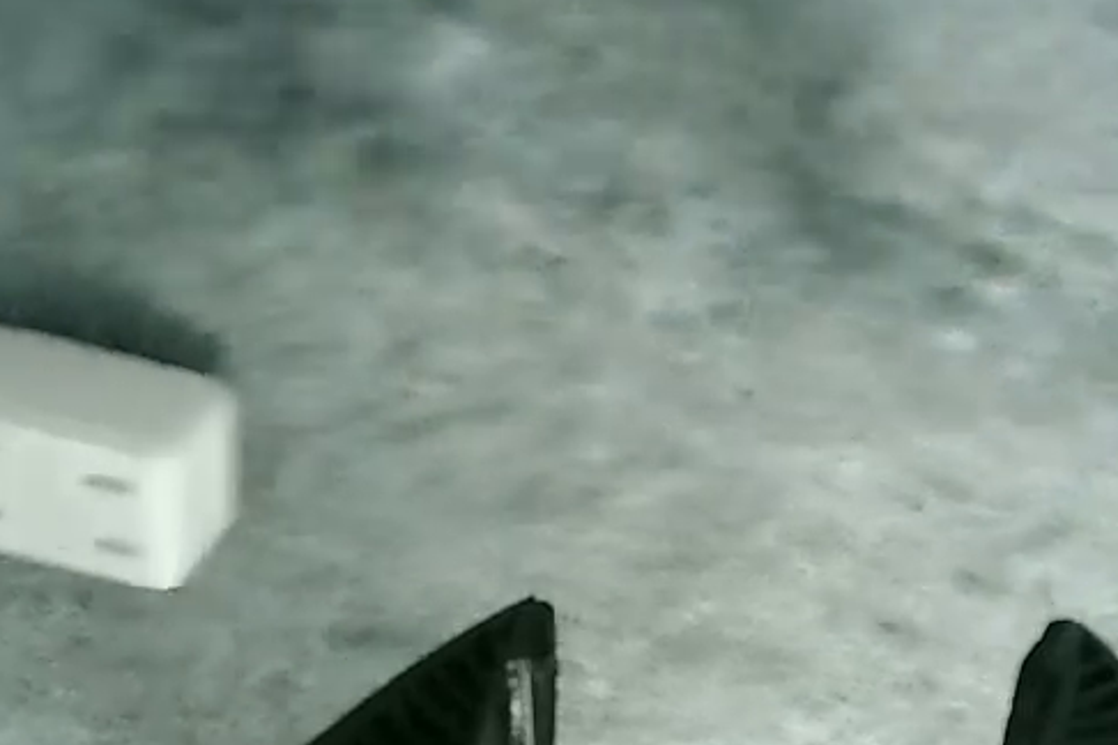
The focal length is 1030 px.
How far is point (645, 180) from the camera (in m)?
0.143
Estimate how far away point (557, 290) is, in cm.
15.2
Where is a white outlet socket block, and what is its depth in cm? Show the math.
Pixel: (56, 454)
Opposite edges: (23, 556), (78, 342)
Size in pixels = √((78 − 23)² + (556 − 342)²) = 221 px
Real size ≈ 3.3 cm
Distance = focal length × real size ÷ size in pixels = 1030 × 3.3 ÷ 221 = 15.4 cm
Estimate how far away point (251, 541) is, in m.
0.179
